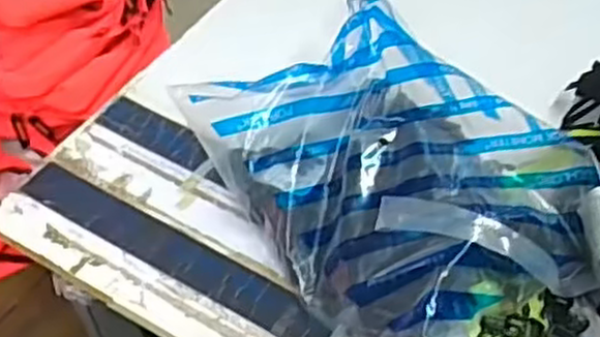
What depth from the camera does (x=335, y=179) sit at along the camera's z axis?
596 millimetres

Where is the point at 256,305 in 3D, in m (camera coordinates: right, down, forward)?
(-0.033, 0.104, 0.584)

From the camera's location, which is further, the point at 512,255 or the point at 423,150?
the point at 423,150

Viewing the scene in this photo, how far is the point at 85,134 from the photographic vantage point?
2.335 ft

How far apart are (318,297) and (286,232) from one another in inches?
2.17

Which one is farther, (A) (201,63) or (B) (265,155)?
(A) (201,63)

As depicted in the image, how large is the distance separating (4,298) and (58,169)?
1.095ft

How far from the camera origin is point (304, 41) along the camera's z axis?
800 mm

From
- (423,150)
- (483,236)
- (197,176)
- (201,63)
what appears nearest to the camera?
(483,236)

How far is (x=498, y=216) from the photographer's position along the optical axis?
54.5cm

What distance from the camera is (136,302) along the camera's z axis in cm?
59.0

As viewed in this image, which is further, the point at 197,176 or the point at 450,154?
the point at 197,176

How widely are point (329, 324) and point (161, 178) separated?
20.4 cm

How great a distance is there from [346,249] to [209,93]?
0.565 ft

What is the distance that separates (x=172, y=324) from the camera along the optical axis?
0.579 m

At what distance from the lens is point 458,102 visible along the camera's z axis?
2.008 feet

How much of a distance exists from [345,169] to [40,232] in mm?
253

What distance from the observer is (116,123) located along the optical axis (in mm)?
723

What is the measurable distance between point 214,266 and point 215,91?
0.139 metres

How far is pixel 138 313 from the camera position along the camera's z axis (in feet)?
1.923

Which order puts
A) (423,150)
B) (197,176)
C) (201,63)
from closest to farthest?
1. (423,150)
2. (197,176)
3. (201,63)

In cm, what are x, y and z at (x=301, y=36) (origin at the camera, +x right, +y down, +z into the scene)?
(0.3, -13.2, 80.3)

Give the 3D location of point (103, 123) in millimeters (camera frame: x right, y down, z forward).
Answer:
(-177, -39, 724)
